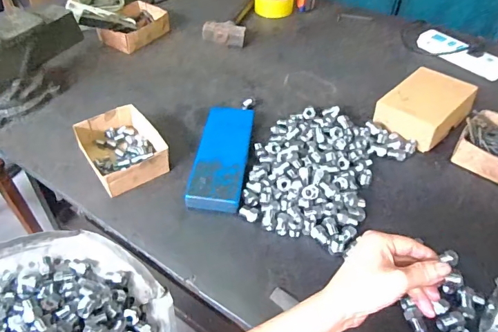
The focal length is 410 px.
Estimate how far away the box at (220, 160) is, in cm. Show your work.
Endpoints: (228, 107), (210, 211)
Real size ≈ 19.0 cm
Size in pixels = √((228 − 210)² + (211 − 107)²) = 106 px
Depth = focal length × real size ÷ size in pixels = 410 × 19.0 ÷ 106 = 73.5 cm
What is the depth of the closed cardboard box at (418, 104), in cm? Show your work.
Endpoints: (466, 81), (420, 152)
Real size ≈ 16.1 cm
Size in pixels = √((466 − 420)² + (152 − 81)²) = 85 px
Depth = focal length × real size ÷ size in pixels = 410 × 16.1 ÷ 85 = 77.7 cm
